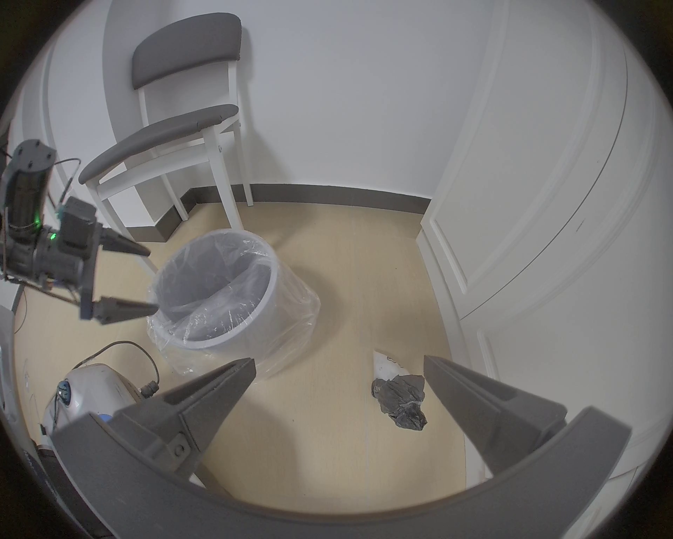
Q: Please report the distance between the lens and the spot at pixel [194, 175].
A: The depth is 64.8 cm.
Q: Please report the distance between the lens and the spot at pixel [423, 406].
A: The depth is 35.9 cm.
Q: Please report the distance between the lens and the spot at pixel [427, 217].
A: The depth is 60.6 cm.
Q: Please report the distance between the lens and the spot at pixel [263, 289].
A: The depth is 27.8 cm.
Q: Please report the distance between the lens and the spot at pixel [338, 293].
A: The depth is 54.0 cm.
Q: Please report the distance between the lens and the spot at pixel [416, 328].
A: The depth is 49.0 cm.
